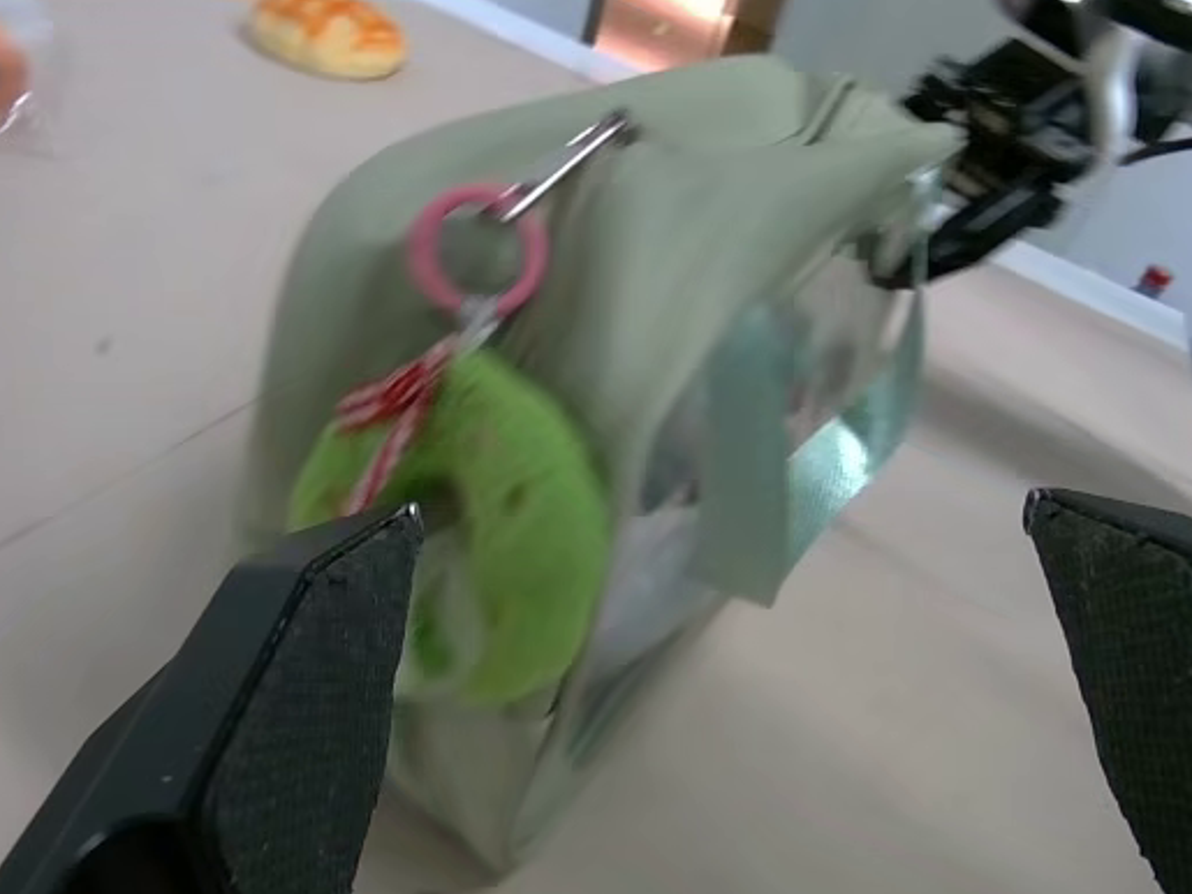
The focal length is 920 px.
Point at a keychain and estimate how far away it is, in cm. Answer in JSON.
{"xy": [484, 536], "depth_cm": 13.5}
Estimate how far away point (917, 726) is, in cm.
29.8
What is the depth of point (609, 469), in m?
0.153
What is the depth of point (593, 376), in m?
0.153
